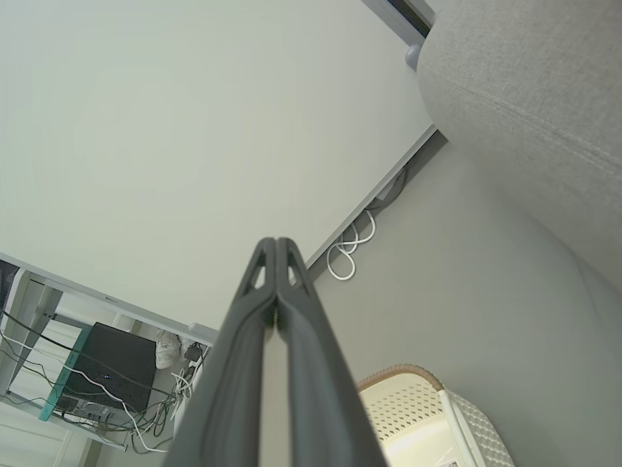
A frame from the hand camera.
Ranking the spot at pixel (0, 23) and the spot at pixel (183, 226) by depth, the farther comes out as the spot at pixel (183, 226).
The spot at pixel (320, 64) appears at a camera distance of 637 millimeters.
Given the spot at pixel (59, 69) and the spot at pixel (505, 27), the farther one from the lens is the spot at pixel (59, 69).
The range from the camera to the spot at pixel (311, 65) is 634 millimeters.
From the viewpoint of this photo, the spot at pixel (441, 169) is 777 millimeters away.
